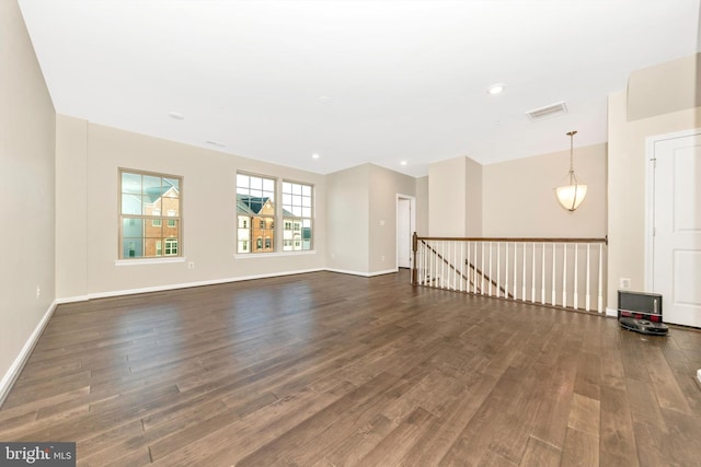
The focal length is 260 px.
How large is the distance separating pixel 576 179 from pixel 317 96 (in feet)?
17.6

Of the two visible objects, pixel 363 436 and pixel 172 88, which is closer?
pixel 363 436

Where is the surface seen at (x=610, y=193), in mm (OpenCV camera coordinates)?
(3244, -505, 3303)

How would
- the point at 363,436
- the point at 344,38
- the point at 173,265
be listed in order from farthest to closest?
1. the point at 173,265
2. the point at 344,38
3. the point at 363,436

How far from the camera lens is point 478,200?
646cm

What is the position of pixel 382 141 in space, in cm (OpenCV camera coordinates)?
(61, -174, 500)

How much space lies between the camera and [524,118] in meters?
3.97

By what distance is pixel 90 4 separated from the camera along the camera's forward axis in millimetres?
2068

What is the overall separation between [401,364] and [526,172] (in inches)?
228

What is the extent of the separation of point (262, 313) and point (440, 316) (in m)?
2.27

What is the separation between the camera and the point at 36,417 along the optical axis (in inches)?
58.4

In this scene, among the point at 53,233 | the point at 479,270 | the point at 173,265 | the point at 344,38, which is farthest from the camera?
the point at 479,270

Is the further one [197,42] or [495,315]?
[495,315]

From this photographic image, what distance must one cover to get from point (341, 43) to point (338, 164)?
4.12m

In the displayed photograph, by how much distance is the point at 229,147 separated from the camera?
530 cm

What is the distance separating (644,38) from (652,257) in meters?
2.28

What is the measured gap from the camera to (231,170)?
5.74 meters

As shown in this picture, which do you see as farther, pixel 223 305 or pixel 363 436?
pixel 223 305

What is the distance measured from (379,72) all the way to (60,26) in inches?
113

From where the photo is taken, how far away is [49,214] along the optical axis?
3389mm

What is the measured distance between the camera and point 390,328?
2879 mm

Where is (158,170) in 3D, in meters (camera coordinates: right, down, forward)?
(-3.49, -1.15, 4.81)

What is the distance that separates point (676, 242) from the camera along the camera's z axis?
2930mm
